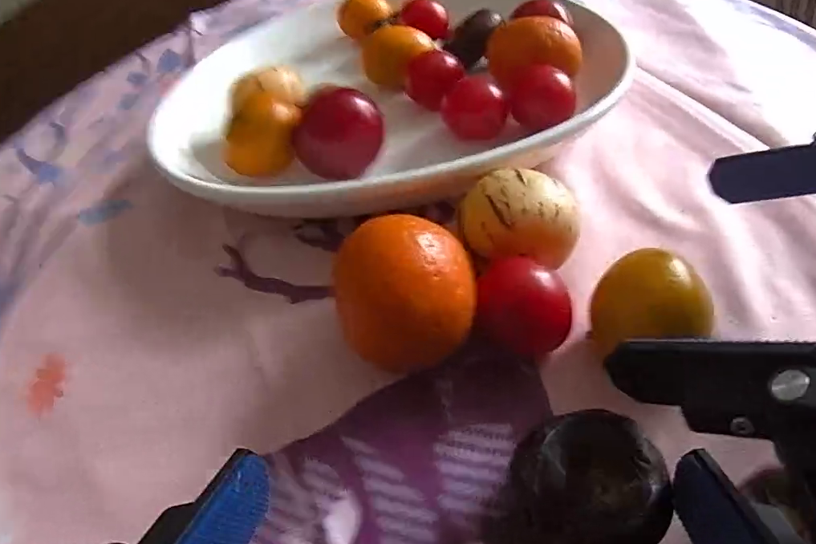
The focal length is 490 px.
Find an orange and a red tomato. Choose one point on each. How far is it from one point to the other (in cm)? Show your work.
Orange: pixel (402, 276), depth ≈ 12.9 cm
Red tomato: pixel (522, 298), depth ≈ 13.8 cm
Gap in the image plane ≈ 3.3 cm
Depth gap = 13.8 − 12.9 = 0.9 cm
Total distance = √(gap in the image plane² + depth gap²) = √(3.3² + 0.9²) = 3.4 cm
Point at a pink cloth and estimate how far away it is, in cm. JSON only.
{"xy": [81, 334], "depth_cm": 16.9}
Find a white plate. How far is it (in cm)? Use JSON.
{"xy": [420, 149], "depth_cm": 21.0}
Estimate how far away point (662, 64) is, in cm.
26.7
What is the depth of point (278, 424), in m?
0.144
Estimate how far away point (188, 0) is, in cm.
77.1
